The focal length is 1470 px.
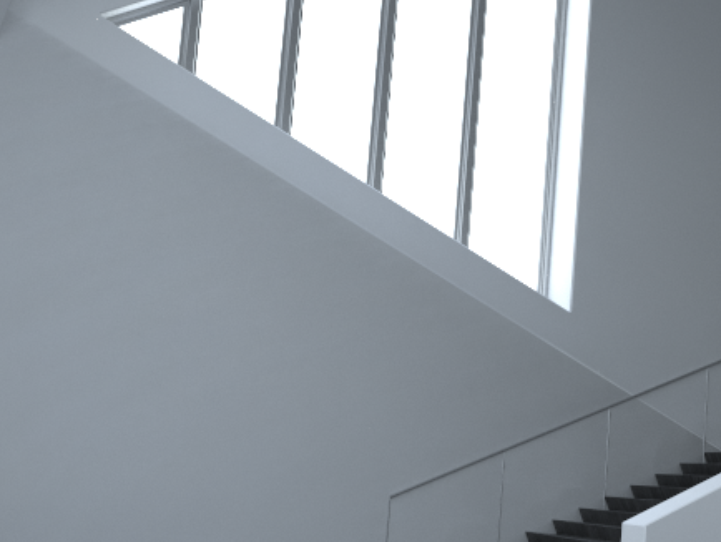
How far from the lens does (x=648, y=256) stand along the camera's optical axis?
62.5 feet

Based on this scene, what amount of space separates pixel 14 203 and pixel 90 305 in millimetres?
1338

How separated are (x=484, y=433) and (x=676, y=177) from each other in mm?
4432

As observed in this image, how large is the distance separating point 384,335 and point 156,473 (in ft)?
10.5

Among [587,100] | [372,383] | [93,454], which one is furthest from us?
[587,100]

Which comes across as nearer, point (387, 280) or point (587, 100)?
point (387, 280)

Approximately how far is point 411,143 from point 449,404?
3.26 meters

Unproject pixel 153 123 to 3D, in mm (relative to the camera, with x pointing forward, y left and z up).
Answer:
(15949, 2259, 1606)

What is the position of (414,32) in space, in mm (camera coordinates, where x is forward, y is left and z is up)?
(18408, -660, 2962)

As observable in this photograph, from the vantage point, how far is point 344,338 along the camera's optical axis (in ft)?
55.3

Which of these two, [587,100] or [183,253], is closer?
[183,253]

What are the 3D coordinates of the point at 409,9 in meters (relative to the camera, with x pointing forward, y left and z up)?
(18.39, -0.60, 3.25)

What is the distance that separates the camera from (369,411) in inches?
666

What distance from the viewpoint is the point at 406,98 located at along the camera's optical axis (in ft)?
59.9

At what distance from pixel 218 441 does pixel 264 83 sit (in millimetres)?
4300

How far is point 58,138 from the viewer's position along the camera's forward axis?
1541 centimetres

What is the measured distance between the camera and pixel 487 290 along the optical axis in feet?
58.6

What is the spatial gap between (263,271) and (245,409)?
155 cm

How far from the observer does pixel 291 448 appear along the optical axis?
1641cm

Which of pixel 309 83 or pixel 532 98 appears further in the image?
pixel 532 98

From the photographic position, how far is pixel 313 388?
654 inches

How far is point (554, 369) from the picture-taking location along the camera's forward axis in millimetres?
18217

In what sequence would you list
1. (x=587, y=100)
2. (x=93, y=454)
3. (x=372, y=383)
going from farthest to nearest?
(x=587, y=100), (x=372, y=383), (x=93, y=454)
